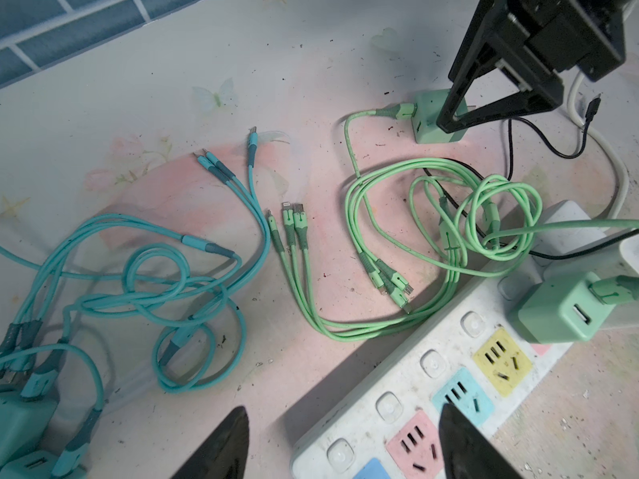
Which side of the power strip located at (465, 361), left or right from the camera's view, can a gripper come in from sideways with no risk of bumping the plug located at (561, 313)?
left

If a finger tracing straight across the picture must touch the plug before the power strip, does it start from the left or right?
right

